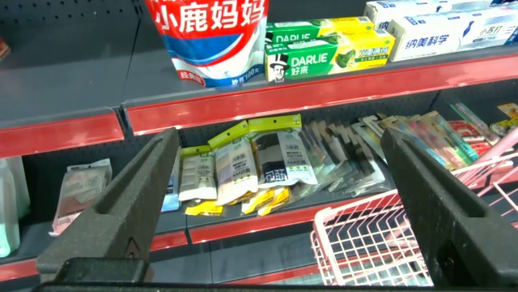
**Question:** I'd like to know the width of the white pack at x=197, y=183. I need it in m.
**Answer:** around 0.082 m

**Question:** depth from camera for the white pack at x=197, y=183
I need it in m.
**Answer:** around 0.676 m

